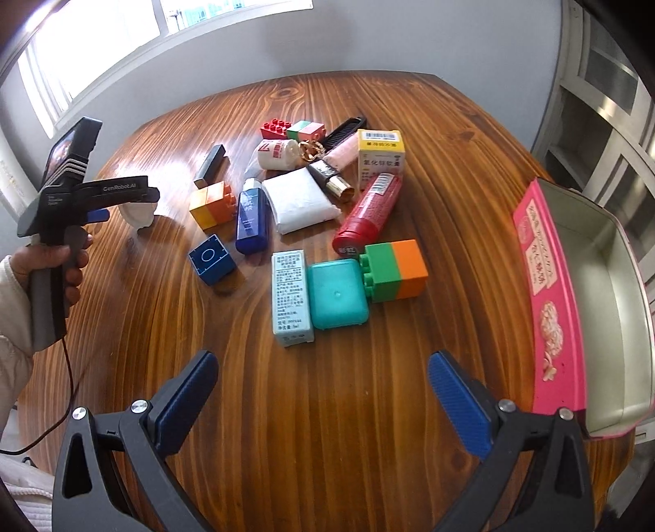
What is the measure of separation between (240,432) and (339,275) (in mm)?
135

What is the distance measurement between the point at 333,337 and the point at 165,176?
0.366 metres

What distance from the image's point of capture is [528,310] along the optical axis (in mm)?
165

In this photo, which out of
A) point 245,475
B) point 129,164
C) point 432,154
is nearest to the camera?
point 245,475

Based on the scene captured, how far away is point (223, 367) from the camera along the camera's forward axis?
17.2 centimetres

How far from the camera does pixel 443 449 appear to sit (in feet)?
0.417

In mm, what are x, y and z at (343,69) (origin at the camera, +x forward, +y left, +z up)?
(569, -64, 643)

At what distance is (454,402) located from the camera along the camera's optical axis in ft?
0.264

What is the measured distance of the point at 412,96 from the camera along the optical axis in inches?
15.54

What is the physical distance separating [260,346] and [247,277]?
6.2cm

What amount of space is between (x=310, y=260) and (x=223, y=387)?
4.88 inches

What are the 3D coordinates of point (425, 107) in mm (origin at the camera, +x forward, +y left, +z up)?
(365, -195, 328)

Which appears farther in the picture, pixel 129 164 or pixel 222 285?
pixel 129 164

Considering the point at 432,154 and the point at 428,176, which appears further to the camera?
the point at 432,154

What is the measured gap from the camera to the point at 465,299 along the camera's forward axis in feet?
0.587

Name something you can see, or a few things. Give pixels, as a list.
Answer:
- open pink metal tin (573, 295)

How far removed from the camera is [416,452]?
0.129 m

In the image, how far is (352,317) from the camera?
0.168m
